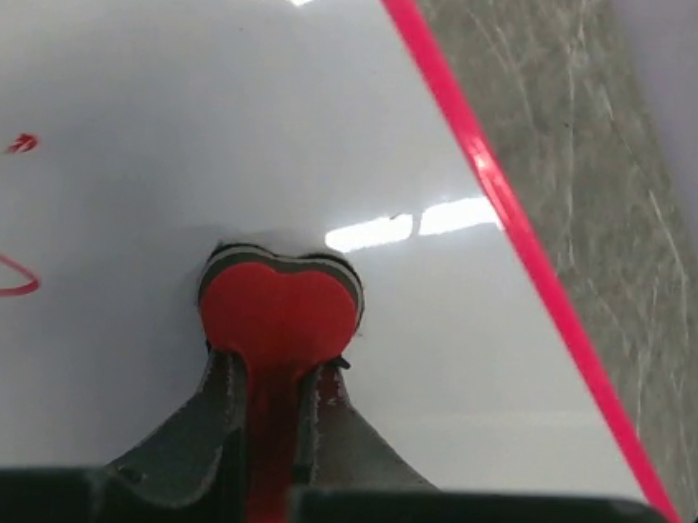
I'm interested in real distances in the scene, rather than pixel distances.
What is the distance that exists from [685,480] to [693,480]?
0.060 ft

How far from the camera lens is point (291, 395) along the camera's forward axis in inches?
5.02

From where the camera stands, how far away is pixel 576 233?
0.518 metres

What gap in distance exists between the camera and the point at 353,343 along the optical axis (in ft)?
0.506

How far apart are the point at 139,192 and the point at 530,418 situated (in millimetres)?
113

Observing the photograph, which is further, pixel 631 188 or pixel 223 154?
pixel 631 188

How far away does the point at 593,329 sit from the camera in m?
0.524

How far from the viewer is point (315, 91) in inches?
5.41

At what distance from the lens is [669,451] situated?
587 millimetres

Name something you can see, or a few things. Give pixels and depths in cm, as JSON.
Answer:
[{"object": "small red eraser", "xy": [279, 315], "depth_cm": 13.0}]

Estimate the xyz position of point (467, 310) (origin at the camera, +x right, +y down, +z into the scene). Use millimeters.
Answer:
(29, 12, 159)

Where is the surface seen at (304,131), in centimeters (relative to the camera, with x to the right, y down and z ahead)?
(-1.0, -2.8, 13.8)

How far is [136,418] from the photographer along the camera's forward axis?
145 millimetres

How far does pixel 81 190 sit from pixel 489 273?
3.72 inches

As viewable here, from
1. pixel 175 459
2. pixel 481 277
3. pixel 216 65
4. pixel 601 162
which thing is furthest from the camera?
pixel 601 162

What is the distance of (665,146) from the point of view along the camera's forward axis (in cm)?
66.0

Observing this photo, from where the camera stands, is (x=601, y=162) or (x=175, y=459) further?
(x=601, y=162)

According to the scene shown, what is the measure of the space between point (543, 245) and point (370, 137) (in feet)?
1.235
